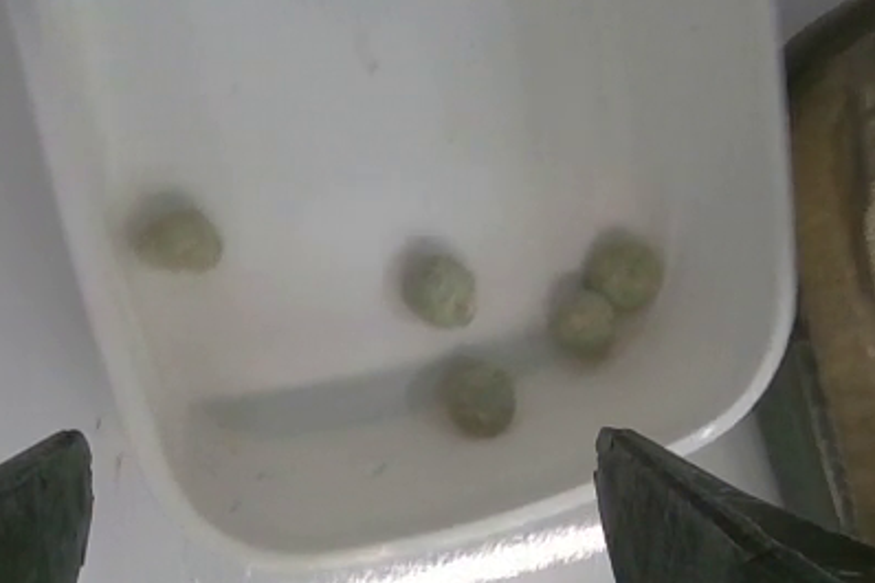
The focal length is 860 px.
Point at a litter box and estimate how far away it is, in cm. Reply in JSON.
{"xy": [511, 86], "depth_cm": 38.7}
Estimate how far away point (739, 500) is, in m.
0.107
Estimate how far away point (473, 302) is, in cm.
39.2
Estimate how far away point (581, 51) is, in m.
0.394
